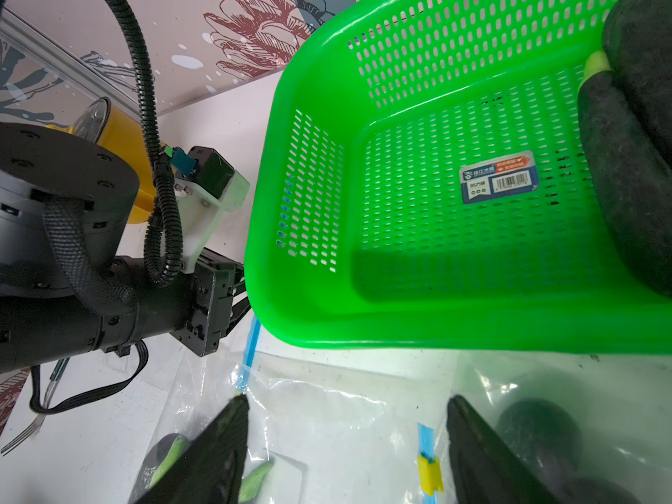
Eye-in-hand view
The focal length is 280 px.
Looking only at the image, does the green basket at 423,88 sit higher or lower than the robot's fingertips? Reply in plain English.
The green basket at 423,88 is higher in the image.
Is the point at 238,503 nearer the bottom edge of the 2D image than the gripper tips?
Yes.
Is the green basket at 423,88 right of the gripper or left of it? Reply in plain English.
From the hand's current position, the green basket at 423,88 is to the right.
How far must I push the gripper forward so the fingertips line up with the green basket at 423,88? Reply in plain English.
The forward offset of the green basket at 423,88 from the gripper's fingertips along the tool axis is 25.3 centimetres.
